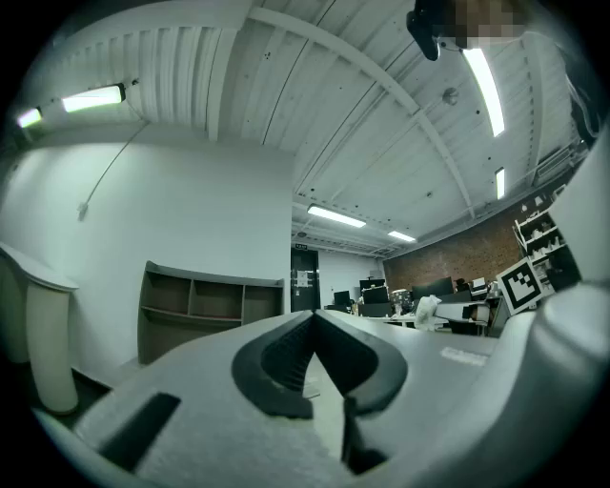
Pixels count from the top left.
From the camera's point of view, how much farther is the spot at pixel x=322, y=281 than the spot at pixel x=314, y=229 (m)? Format: JSON
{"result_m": 0.86}

Estimate the camera's range to the spot at pixel x=336, y=215. Use m. Format: JSON
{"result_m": 2.24}

i need the depth for the spot at pixel x=306, y=233
Use m. Format: JSON
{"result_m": 3.27}

Is the spot at pixel x=416, y=186 further back in the scene than the spot at pixel x=341, y=129? Format: JSON
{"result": true}

Distance of the spot at pixel x=341, y=129 relative to the spot at pixel x=306, y=233 (m)? Format: JSON
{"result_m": 2.22}

How much distance separates the camera from the spot at pixel x=395, y=317 (m)? Format: JSON
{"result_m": 1.92}

Find the real distance, not the image one, between the spot at pixel x=395, y=317 and the spot at pixel x=336, y=215. Use m. Format: JSON
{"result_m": 1.88}

